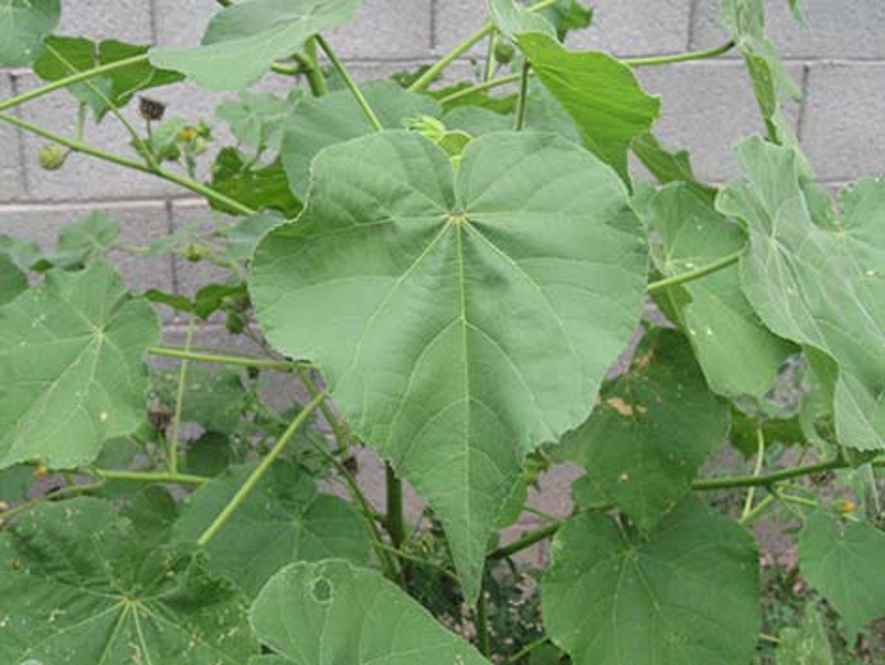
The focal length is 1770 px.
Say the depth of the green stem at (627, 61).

90.9 cm

